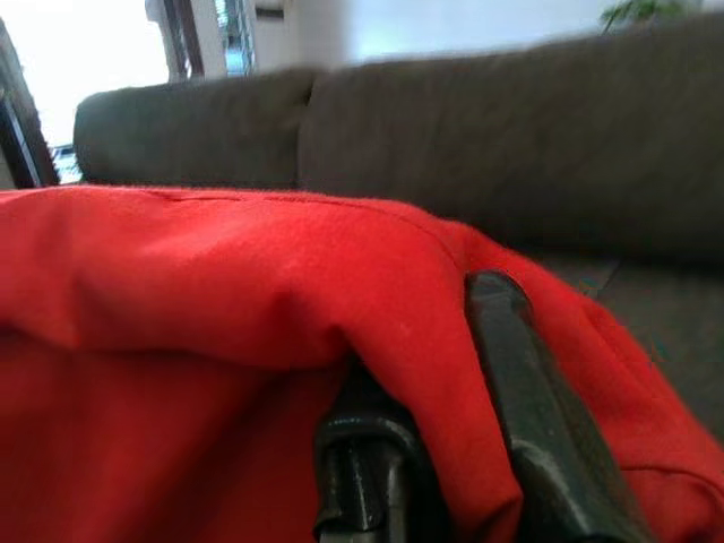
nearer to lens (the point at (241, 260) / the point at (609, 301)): The point at (241, 260)
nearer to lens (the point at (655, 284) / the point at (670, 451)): The point at (670, 451)
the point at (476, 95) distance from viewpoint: 46.7 centimeters
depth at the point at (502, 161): 45.2 centimeters
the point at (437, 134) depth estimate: 48.9 centimeters
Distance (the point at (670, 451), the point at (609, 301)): 39.7 centimeters
